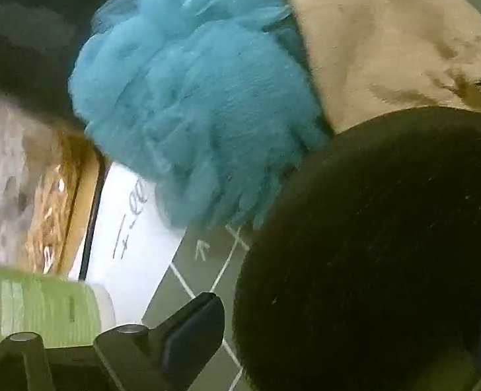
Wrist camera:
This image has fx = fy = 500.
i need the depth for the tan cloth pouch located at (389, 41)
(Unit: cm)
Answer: 18.0 centimetres
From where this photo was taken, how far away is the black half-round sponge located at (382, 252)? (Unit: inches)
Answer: 4.5 inches
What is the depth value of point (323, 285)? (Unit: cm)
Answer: 12.0 centimetres
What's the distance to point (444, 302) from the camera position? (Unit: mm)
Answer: 118 millimetres
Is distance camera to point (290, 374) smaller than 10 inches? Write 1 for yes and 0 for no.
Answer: 1
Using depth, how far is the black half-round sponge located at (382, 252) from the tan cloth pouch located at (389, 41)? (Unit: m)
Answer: 0.101 metres
